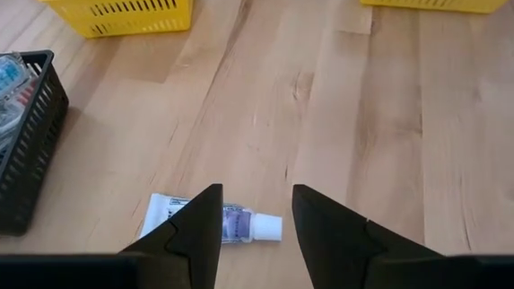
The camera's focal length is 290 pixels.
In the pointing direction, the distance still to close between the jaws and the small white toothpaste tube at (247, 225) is 0.062 m.
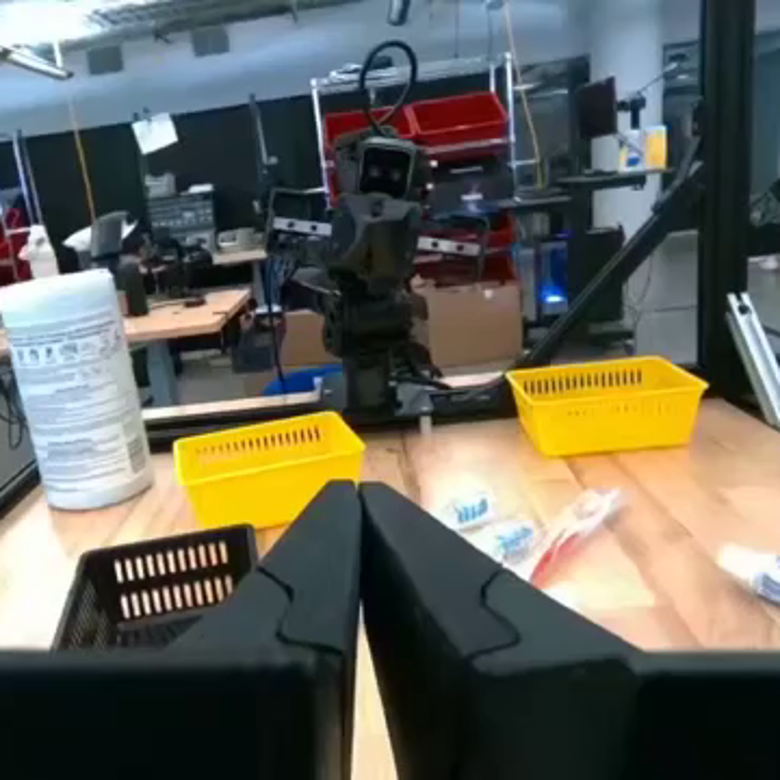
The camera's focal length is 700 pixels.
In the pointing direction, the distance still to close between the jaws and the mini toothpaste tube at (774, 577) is 0.237 m.
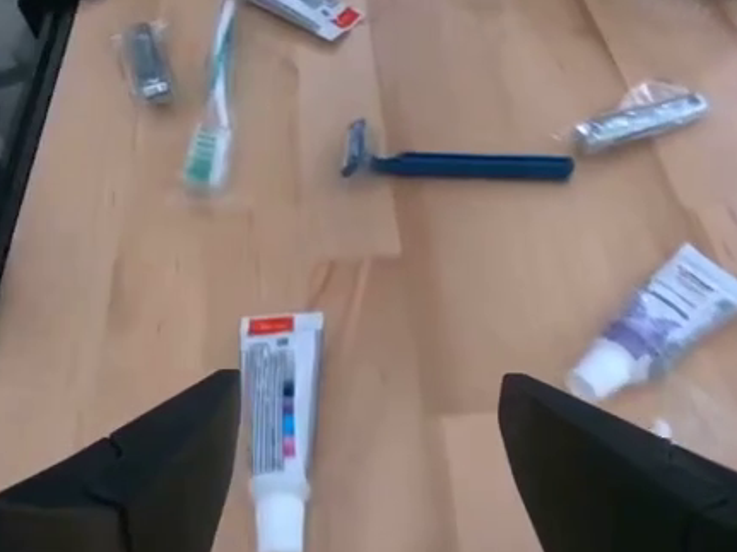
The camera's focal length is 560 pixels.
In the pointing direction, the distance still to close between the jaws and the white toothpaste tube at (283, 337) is 0.119 m.
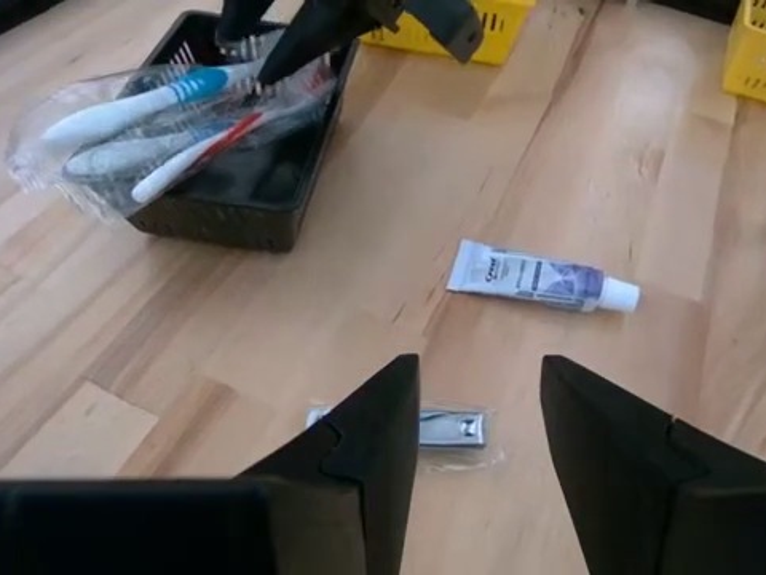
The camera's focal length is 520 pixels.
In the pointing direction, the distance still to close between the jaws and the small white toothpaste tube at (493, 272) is 0.174 m.
